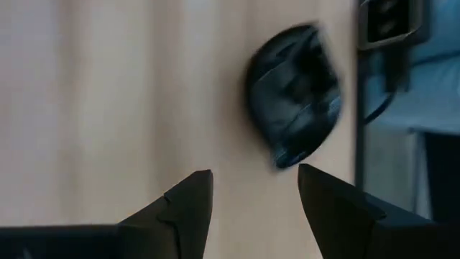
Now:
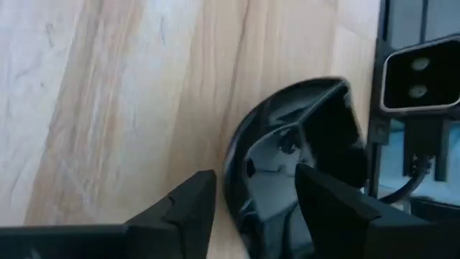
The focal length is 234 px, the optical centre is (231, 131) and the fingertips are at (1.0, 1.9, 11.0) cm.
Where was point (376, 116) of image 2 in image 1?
[360, 51]
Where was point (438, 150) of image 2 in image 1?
[405, 69]
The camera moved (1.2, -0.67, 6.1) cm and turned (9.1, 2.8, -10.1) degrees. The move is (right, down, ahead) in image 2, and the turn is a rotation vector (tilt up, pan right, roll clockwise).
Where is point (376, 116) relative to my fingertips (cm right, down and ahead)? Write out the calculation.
Same point in image 1: (360, 51)
Lens distortion: small
Corrected for the turn = (360, 51) rotated by (-9.1, -2.8, 10.1) degrees = (350, 113)
Parallax in x = 350 − 376 = -26 px
Pixels from centre = 350 − 231 = 119 px
Depth = (focal length × move right − pixels from centre × move ahead) / parallax = (234 × 1.2 − 119 × 6.1) / (-26) = (280.8 − 725.9) / (-26) = -445.1 / (-26) = 17.1 cm
Right of the camera = (x − centre x) × depth / focal length = (376 − 231) × 17.1 / 234 = 10.6 cm
Down from the camera = (y − centre y) × depth / focal length = (116 − 131) × 17.1 / 234 = -1.1 cm
Offset = (right, down, depth) − fingertips = (10.6, -1.1, 17.1) − (1.0, 1.9, 11.0) = (9.6, -3.0, 6.1) cm
Between the fingers? no
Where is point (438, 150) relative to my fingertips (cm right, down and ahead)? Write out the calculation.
Same point in image 1: (405, 69)
Lens distortion: small
Corrected for the turn = (405, 69) rotated by (-9.1, -2.8, 10.1) degrees = (389, 137)
Parallax in x = 389 − 438 = -49 px
Pixels from centre = 389 − 231 = 158 px
Depth = (focal length × move right − pixels from centre × move ahead) / parallax = (234 × 1.2 − 158 × 6.1) / (-49) = (280.8 − 963.8) / (-49) = -683 / (-49) = 13.9 cm
Right of the camera ≈ 12.5 cm
Down from the camera ≈ 1.1 cm
Offset = (right, down, depth) − fingertips = (12.5, 1.1, 13.9) − (1.0, 1.9, 11.0) = (11.5, -0.8, 2.9) cm
Between the fingers? no
